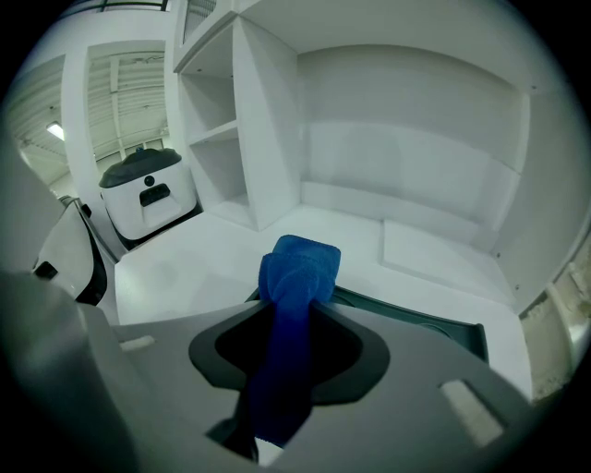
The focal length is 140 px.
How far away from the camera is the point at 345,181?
1.379 feet

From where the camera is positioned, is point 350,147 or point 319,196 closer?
point 350,147

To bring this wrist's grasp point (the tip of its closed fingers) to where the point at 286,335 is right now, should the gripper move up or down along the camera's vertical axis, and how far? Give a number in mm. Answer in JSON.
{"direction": "down", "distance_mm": 22}

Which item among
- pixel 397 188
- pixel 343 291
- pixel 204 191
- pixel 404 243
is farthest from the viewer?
pixel 204 191

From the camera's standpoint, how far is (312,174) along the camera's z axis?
468 mm

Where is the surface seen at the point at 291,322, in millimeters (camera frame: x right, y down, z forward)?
(-1, 65, 91)

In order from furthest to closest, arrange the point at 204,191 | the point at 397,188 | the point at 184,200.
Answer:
the point at 184,200 > the point at 204,191 > the point at 397,188

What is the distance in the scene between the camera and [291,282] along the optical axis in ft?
0.335

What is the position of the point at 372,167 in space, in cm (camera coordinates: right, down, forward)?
(23.3, -19.0, 35.7)

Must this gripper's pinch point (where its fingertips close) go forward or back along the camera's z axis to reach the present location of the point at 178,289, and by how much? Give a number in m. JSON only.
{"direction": "forward", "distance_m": 0.100}

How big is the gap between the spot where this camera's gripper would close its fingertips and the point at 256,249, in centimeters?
20.8

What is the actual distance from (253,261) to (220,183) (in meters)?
0.386

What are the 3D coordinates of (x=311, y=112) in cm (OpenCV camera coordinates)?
(5.8, -37.8, 35.7)

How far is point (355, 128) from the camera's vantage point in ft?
1.071

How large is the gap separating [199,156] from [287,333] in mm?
533

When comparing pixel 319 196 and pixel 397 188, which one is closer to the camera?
pixel 397 188

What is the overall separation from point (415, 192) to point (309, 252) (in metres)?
0.408

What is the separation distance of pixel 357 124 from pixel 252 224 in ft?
1.355

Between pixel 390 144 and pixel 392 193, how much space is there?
141mm

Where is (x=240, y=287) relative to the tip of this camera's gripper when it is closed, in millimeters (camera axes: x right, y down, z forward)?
(-83, 41, 113)

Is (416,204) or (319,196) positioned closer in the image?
(416,204)

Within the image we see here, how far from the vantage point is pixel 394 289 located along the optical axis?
199 mm

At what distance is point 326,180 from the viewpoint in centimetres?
45.3

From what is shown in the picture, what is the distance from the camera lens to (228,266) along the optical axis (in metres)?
0.259

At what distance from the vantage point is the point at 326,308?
0.288 ft

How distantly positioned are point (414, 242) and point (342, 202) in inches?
9.30

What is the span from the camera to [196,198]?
2.651 ft
